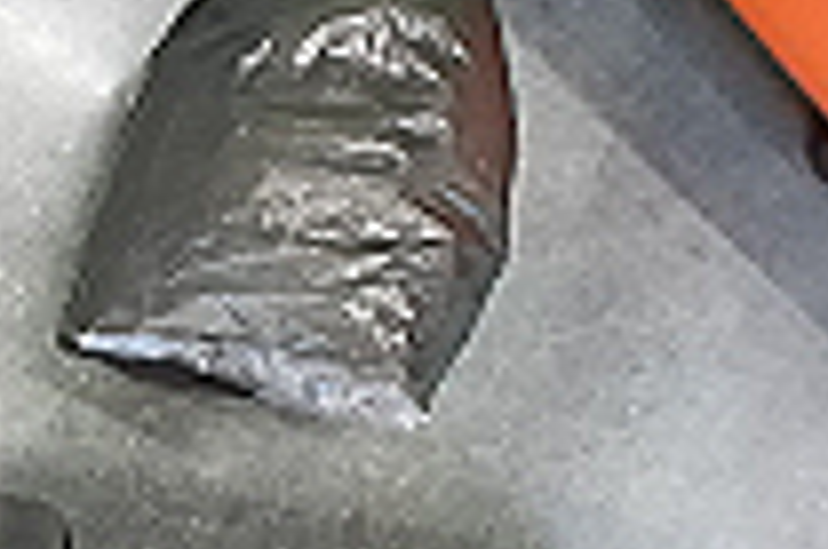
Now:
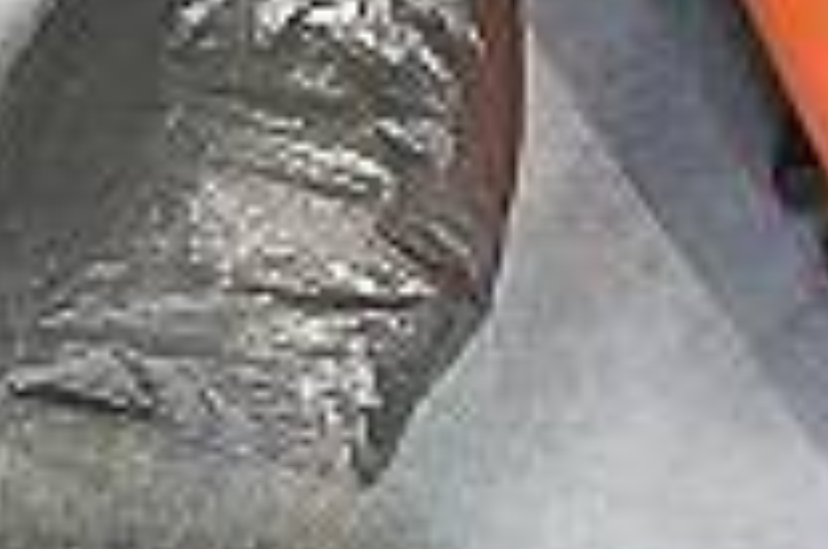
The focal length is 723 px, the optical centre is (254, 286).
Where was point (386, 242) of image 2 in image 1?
[407, 203]
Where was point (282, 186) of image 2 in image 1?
[324, 169]
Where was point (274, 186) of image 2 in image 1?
[318, 169]
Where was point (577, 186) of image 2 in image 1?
[607, 183]
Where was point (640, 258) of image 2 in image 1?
[682, 242]
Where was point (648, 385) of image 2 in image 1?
[714, 363]
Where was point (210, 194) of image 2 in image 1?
[273, 179]
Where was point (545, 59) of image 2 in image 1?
[554, 75]
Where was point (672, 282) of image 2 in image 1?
[722, 264]
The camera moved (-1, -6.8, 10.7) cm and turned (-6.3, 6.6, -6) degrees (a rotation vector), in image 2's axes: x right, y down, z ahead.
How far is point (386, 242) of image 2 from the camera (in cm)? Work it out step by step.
Match in image 1: (407, 203)
Lens distortion: small
With the camera's turn undone = (407, 203) rotated by (6.3, -6.6, 6) degrees = (336, 136)
Parallax in y = 136 - 242 = -106 px
Pixels from centre = 136 - 286 = -150 px
Depth = (focal length × move down - pixels from centre × move ahead) / parallax = (723 × (-6.8) - (-150) × 10.7) / (-106) = (-4916.4 - (-1605)) / (-106) = -3311.4 / (-106) = 31.2 cm
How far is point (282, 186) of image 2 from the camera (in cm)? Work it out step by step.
Match in image 1: (324, 169)
Lens distortion: small
With the camera's turn undone = (324, 169) rotated by (6.3, -6.6, 6) degrees = (258, 90)
Parallax in y = 90 - 186 = -96 px
Pixels from centre = 90 - 286 = -196 px
Depth = (focal length × move down - pixels from centre × move ahead) / parallax = (723 × (-6.8) - (-196) × 10.7) / (-96) = (-4916.4 - (-2097.2)) / (-96) = -2819.2 / (-96) = 29.4 cm
